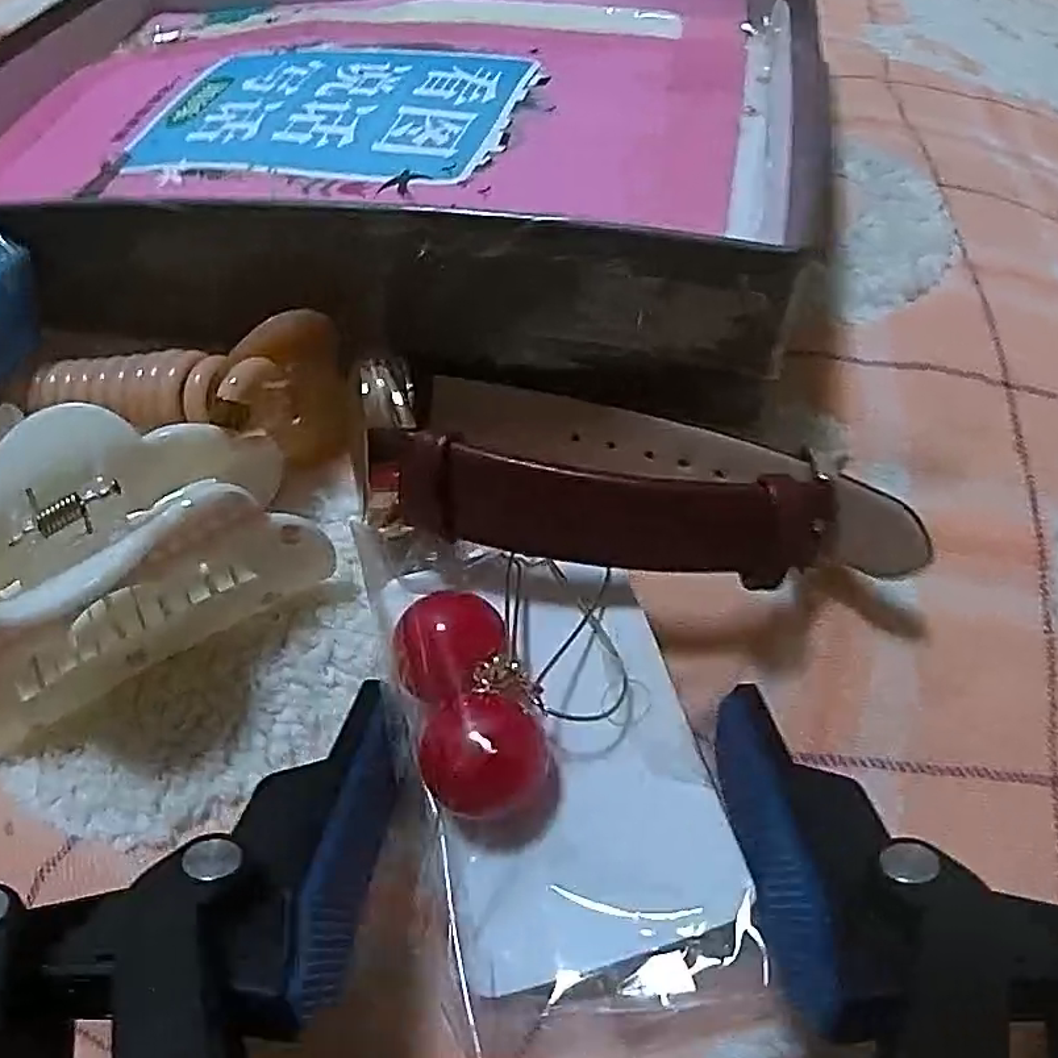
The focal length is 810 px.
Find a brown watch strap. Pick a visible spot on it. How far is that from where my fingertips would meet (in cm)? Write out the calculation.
Where the fingertips would meet: pixel (567, 728), depth ≈ 12.9 cm
Brown watch strap: pixel (761, 528), depth ≈ 11.6 cm
Ahead = object depth - fingertip depth = 11.6 - 12.9 = -1.3 cm
Right of the fingertips ≈ 2.8 cm
Down from the fingertips ≈ -3.3 cm
Straight-line distance = √(ahead² + right² + down²) = √((-1.3)² + 2.8² + (-3.3)²) = 4.5 cm
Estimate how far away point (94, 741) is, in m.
0.117
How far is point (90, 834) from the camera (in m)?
0.106
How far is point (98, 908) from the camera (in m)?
0.068
